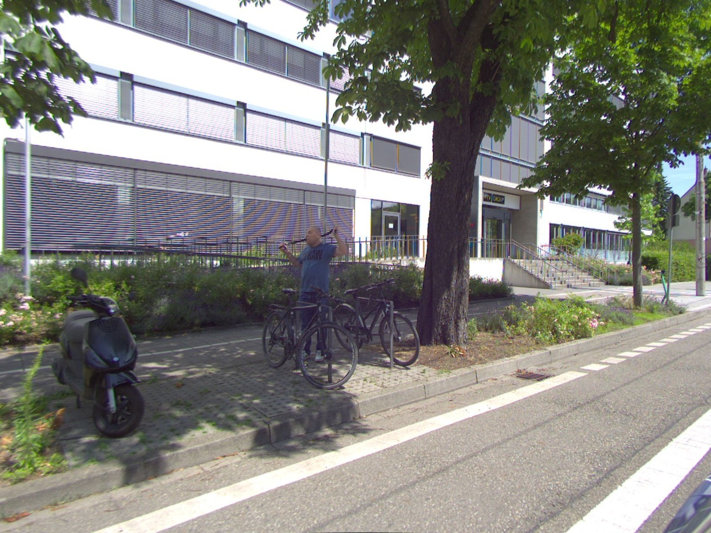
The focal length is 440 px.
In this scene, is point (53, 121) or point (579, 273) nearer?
point (53, 121)

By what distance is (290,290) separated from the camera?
5.53 metres

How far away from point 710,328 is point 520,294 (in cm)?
686

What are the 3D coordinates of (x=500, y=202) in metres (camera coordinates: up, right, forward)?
(3.67, 8.70, 26.18)

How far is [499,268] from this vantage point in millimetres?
21418

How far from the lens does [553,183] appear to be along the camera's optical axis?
496 inches

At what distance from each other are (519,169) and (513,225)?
3.88 metres

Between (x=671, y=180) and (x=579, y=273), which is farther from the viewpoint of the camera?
(x=671, y=180)

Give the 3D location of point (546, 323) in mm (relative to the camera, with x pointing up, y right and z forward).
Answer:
(-1051, 3666, 8386)

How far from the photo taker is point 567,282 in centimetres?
2147

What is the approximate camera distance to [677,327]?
411 inches

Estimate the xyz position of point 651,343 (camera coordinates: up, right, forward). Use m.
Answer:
(-1.40, 5.60, 8.23)

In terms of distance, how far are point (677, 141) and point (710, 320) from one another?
459 cm

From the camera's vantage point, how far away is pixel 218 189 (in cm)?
1677

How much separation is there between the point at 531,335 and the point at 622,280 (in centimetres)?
1889

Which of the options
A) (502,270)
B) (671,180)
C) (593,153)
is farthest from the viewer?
(671,180)

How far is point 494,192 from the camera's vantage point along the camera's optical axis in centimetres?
2540

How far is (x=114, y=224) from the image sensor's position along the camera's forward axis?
14.7 meters

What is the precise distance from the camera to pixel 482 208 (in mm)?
23060

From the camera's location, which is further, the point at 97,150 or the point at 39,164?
the point at 97,150

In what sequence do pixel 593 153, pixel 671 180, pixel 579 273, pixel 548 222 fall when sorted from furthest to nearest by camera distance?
pixel 671 180 → pixel 548 222 → pixel 579 273 → pixel 593 153

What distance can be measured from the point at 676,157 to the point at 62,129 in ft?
41.7

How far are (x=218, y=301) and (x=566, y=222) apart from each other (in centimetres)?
3215
